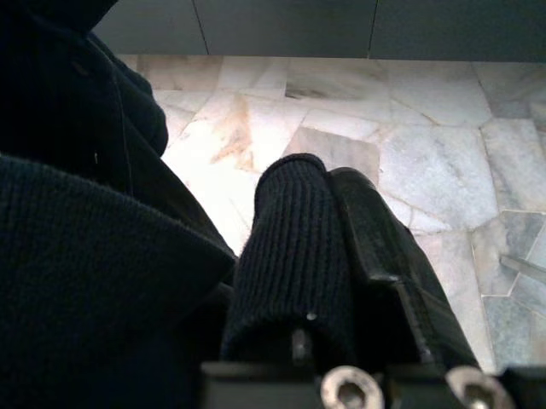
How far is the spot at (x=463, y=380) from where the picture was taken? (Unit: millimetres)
The depth is 62 millimetres.

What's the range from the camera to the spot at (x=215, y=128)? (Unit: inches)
41.3 inches or so.

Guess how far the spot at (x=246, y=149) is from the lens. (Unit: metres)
The camera is 0.988 metres from the spot at (x=246, y=149).

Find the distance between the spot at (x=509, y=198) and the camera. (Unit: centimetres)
83.5 centimetres from the camera.

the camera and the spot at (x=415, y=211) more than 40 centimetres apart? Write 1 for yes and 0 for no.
1

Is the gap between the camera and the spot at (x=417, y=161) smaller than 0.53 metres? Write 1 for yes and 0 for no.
0

